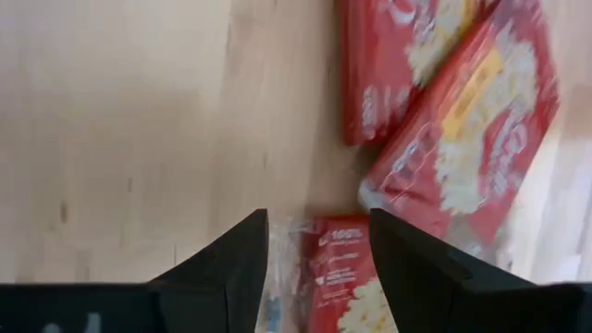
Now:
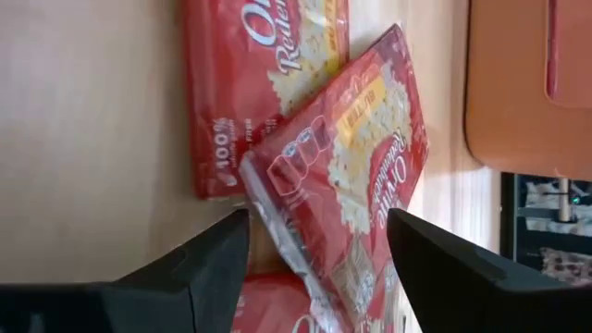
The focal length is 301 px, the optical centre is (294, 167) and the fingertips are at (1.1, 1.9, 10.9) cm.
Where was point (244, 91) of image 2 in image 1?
[386, 65]
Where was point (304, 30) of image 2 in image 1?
[442, 0]
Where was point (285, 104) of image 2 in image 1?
[418, 73]
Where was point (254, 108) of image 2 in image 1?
[392, 79]
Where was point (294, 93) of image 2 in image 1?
[427, 62]
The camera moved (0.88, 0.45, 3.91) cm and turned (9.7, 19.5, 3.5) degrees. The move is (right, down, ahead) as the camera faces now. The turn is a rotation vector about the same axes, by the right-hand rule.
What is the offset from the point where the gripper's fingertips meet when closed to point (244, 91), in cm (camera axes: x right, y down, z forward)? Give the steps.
Match in image 1: (386, 65)
Lens distortion: small
Corrected for the turn = (386, 65) rotated by (-9.7, -19.5, -3.5) degrees = (275, 120)
Disparity in x = 275 − 244 = 31 px
Pixels from centre = 275 − 294 = -19 px
Depth = (focal length × move right − pixels from centre × move ahead) ÷ disparity = (301 × 0.88 − (-19) × 3.91) ÷ 31 = (264.88 − (-74.29)) ÷ 31 = 339.17 ÷ 31 = 10.9 cm
Right of the camera = (x − centre x) × depth ÷ focal length = (244 − 294) × 10.9 ÷ 301 = -1.8 cm
Down from the camera = (y − centre y) × depth ÷ focal length = (91 − 167) × 10.9 ÷ 301 = -2.8 cm
From the fingertips = (right, down, depth) − fingertips = (-1.8, -2.8, 10.9) − (1.1, 1.9, 10.9) = (-2.9, -4.7, 0.0) cm
If I closed now, would that point be between the fingertips? no
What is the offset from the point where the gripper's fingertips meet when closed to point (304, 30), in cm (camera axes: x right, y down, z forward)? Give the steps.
Match in image 1: (442, 0)
Lens distortion: small
Corrected for the turn = (442, 0) rotated by (-9.7, -19.5, -3.5) degrees = (316, 69)
Disparity in y = 69 − 30 = 39 px
Pixels from centre = 69 − 167 = -98 px
Depth = (focal length × move down − pixels from centre × move ahead) ÷ disparity = (301 × 0.45 − (-98) × 3.91) ÷ 39 = (135.45 − (-383.18)) ÷ 39 = 518.63 ÷ 39 = 13.3 cm
Right of the camera = (x − centre x) × depth ÷ focal length = (304 − 294) × 13.3 ÷ 301 = 0.4 cm
Down from the camera = (y − centre y) × depth ÷ focal length = (30 − 167) × 13.3 ÷ 301 = -6.1 cm
From the fingertips = (right, down, depth) − fingertips = (0.4, -6.1, 13.3) − (1.1, 1.9, 10.9) = (-0.7, -8.0, 2.4) cm
If I closed now, would that point be between the fingertips? no
